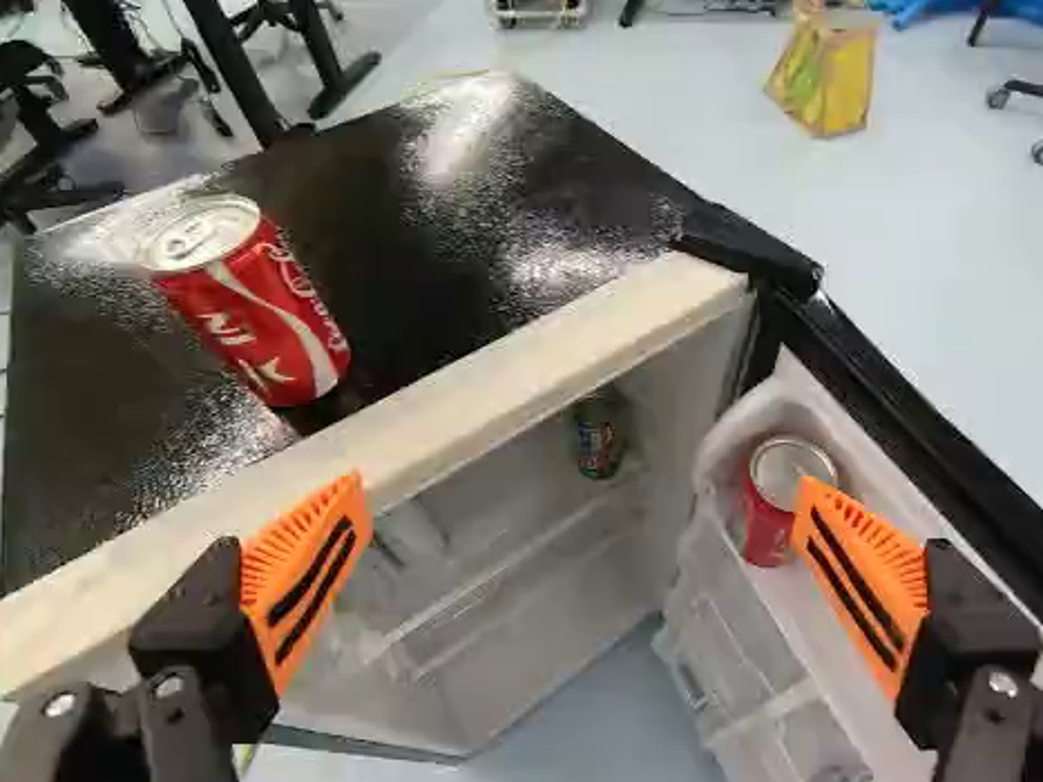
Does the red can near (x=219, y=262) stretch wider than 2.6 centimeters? Yes
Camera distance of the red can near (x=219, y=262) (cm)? Around 23.3 centimeters
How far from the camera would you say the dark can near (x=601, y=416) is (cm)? Around 62.0 centimeters
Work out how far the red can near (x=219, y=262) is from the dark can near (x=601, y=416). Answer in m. Around 0.439 meters
